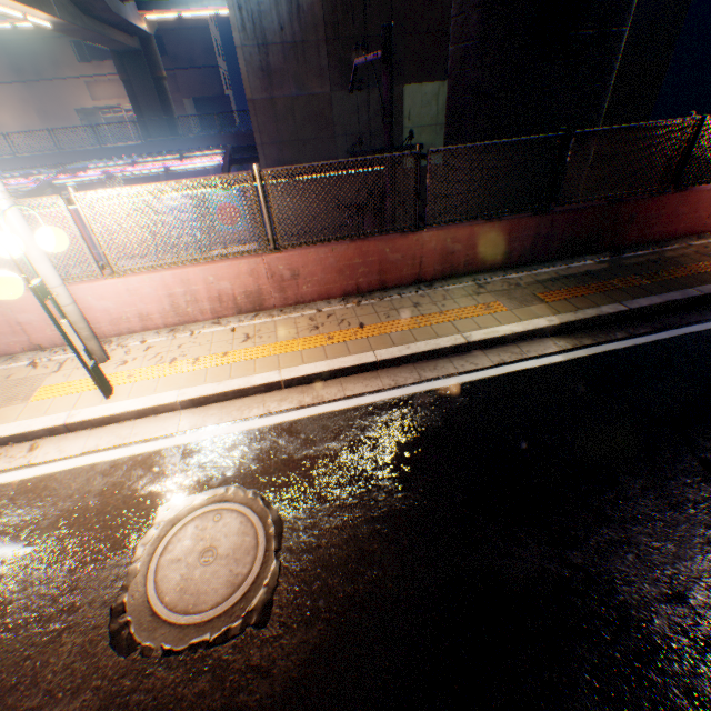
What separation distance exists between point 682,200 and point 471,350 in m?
5.81

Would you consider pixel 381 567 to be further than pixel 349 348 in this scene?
No

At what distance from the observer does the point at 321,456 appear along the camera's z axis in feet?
13.4

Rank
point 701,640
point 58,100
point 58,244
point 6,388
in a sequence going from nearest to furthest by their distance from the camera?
1. point 701,640
2. point 58,244
3. point 6,388
4. point 58,100

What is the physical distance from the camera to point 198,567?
321 centimetres

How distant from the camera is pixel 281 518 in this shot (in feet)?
11.5

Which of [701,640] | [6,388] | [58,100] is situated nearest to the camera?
[701,640]

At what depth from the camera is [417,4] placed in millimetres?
12938

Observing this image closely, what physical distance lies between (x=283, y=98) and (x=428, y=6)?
6.19 metres

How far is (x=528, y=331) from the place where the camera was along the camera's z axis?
17.7 ft

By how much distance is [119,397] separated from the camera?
484 centimetres

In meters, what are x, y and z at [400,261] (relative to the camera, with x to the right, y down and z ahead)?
(0.81, -1.69, 6.42)

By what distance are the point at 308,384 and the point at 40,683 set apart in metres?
3.55

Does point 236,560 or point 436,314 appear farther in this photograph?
point 436,314

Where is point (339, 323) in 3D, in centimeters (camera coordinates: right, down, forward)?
(-27, -53, 592)

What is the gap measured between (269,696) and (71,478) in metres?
3.26

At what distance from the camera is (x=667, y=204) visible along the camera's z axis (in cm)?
700

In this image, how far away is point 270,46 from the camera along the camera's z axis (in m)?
12.7

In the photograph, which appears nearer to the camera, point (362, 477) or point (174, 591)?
point (174, 591)

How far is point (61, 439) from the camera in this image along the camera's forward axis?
4562mm

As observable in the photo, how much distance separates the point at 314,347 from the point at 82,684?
4.05 m

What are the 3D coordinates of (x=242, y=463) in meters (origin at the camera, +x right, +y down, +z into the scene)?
(-1.29, 1.24, 4.07)

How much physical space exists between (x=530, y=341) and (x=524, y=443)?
2050 millimetres
